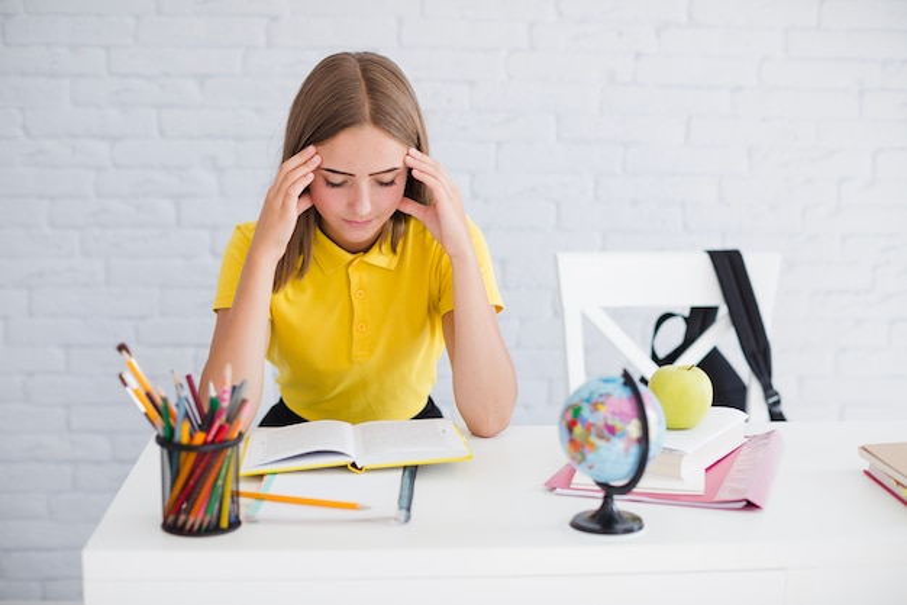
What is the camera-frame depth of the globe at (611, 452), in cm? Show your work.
Opposite edges: (622, 370), (621, 535)
Real size parallel to the image plane: about 15.3 cm
Apparent size = sqrt((622 - 621)^2 + (535 - 370)^2) = 165 px
Focal length: about 1060 px
Depth = focal length * real size / apparent size = 1060 * 15.3 / 165 = 98.3 cm
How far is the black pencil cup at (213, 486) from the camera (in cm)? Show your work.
Opposite edges: (203, 445), (203, 536)
Real size parallel to the image plane: about 8.5 cm
Apparent size = 536 - 445 = 91 px
Depth = focal length * real size / apparent size = 1060 * 8.5 / 91 = 99.0 cm
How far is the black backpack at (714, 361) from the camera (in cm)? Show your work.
Opposite edges: (735, 249), (771, 420)
Real size parallel to the image plane: about 29.2 cm
Apparent size = sqrt((771 - 735)^2 + (420 - 249)^2) = 175 px
Depth = focal length * real size / apparent size = 1060 * 29.2 / 175 = 176.9 cm
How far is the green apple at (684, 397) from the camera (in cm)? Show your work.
Opposite edges: (679, 365), (679, 430)
Real size parallel to the image plane: about 7.3 cm
Apparent size = 430 - 365 = 65 px
Depth = focal length * real size / apparent size = 1060 * 7.3 / 65 = 119.0 cm
